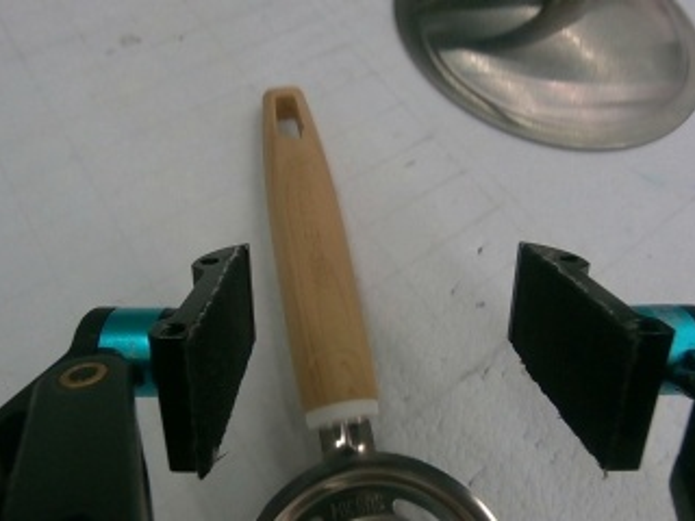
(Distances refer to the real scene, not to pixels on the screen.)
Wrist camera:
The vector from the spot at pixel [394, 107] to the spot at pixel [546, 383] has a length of 13.5 cm.
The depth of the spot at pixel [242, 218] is 16.3 cm.
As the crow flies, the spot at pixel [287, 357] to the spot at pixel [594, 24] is 20.4 cm.
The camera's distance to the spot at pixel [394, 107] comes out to 19.4 cm.
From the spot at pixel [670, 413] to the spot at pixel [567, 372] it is 9.6 cm.
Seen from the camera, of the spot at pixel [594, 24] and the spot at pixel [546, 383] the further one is the spot at pixel [594, 24].
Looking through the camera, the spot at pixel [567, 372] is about 8.3 cm away.
